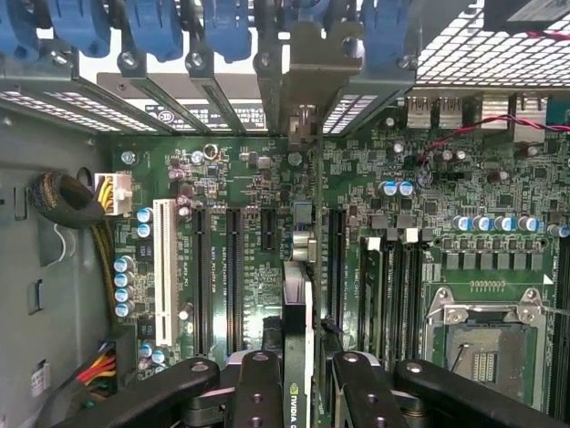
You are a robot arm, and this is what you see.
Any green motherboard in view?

Yes

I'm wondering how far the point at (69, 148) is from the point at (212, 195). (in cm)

About 8 cm

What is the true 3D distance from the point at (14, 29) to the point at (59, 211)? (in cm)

About 8 cm

